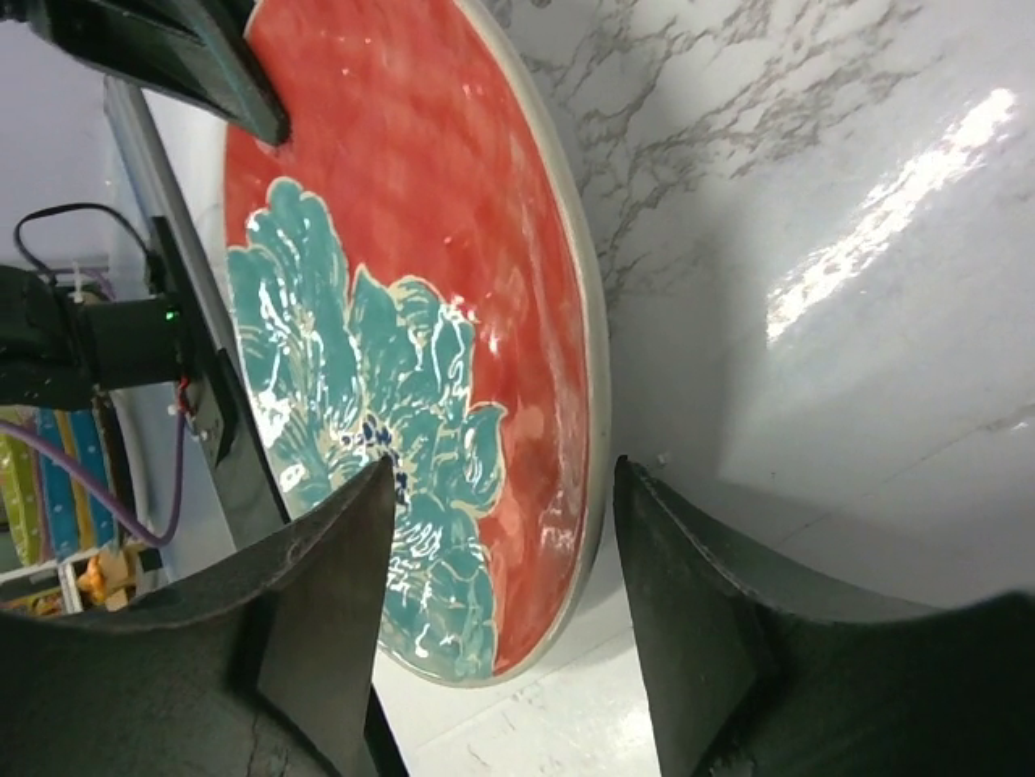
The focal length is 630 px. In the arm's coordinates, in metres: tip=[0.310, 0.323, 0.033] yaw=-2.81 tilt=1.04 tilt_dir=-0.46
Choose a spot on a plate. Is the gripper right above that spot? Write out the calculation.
Plate: pixel (388, 243)
Spot straight below the gripper: (542, 467)
Gap right in the image ≈ -0.070 m
Gap up in the image ≈ 0.056 m
Image right, in the arm's axes = (cos(yaw), sin(yaw)) = (cos(-2.81), sin(-2.81)) = (-0.946, -0.326)
Image up, in the arm's axes = (-sin(yaw), cos(yaw)) = (0.326, -0.946)
Move = gap right × image right + gap up × image up = -0.070 × (-0.946, -0.326) + 0.056 × (0.326, -0.946) = (0.084, -0.030) m
Target = tip + move = (0.310, 0.323) + (0.084, -0.030) = (0.394, 0.293) m
Length of the move = √(0.084² + (-0.030)²) = 0.089 m
Lined up (within 0.02 m)? 0.089 ≥ 0.02, so no
